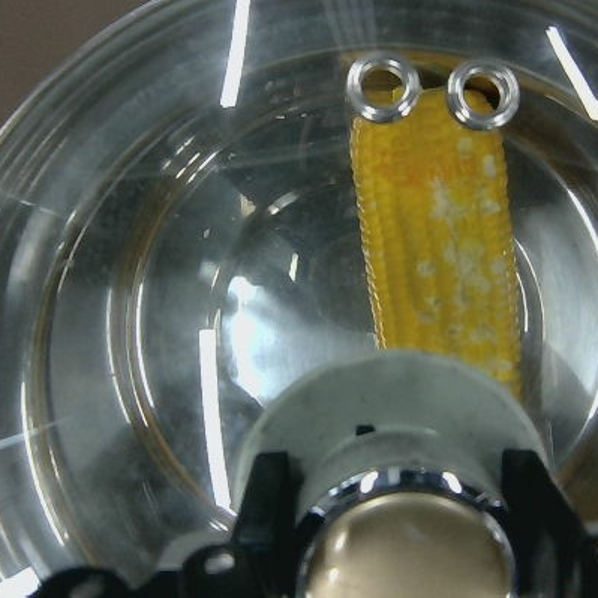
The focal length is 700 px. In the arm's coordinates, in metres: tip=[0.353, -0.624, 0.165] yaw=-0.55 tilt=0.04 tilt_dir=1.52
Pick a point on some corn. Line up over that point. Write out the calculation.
Corn: at (427, 174)
Going straight down, the gripper lands at: (394, 489)
Offset right in the image: about 0.015 m
Offset up in the image: about 0.073 m
Image right, in the arm's axes = (cos(yaw), sin(yaw)) = (cos(-0.55), sin(-0.55)) = (0.853, -0.523)
Image up, in the arm's axes = (-sin(yaw), cos(yaw)) = (0.523, 0.853)
Move = offset right * image right + offset up * image up = 0.015 * (0.853, -0.523) + 0.073 * (0.523, 0.853) = (0.051, 0.054) m
Goal = tip + move = (0.353, -0.624) + (0.051, 0.054) = (0.404, -0.570) m
Length of the move = sqrt(0.051^2 + 0.054^2) = 0.074 m
Already lined up (within 0.02 m)? 0.074 >= 0.02, so no
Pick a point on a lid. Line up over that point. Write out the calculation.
Lid: at (149, 264)
Going straight down, the gripper lands at: (394, 489)
Offset right in the image: about -0.088 m
Offset up in the image: about 0.041 m
Image right, in the arm's axes = (cos(yaw), sin(yaw)) = (cos(-0.55), sin(-0.55)) = (0.853, -0.523)
Image up, in the arm's axes = (-sin(yaw), cos(yaw)) = (0.523, 0.853)
Move = offset right * image right + offset up * image up = -0.088 * (0.853, -0.523) + 0.041 * (0.523, 0.853) = (-0.054, 0.081) m
Goal = tip + move = (0.353, -0.624) + (-0.054, 0.081) = (0.299, -0.543) m
Length of the move = sqrt((-0.054)^2 + 0.081^2) = 0.097 m
Already lined up (within 0.02 m)? 0.097 >= 0.02, so no
